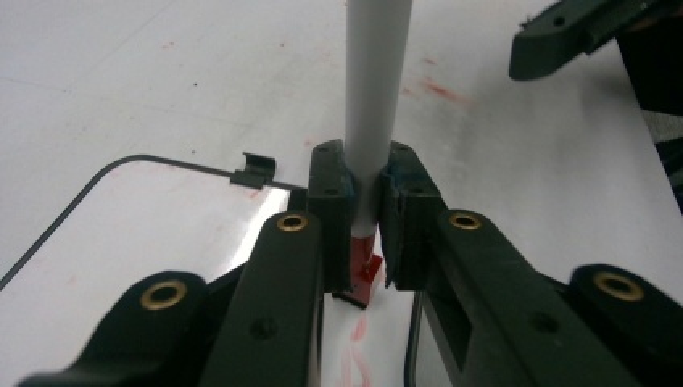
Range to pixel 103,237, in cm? 15.0 cm.
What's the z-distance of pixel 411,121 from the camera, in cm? 20.1 cm.
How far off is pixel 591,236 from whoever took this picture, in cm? 15.6 cm.
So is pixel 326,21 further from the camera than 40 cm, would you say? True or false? False.
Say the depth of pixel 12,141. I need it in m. 0.191 m.
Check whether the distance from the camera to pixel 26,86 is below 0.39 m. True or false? True.
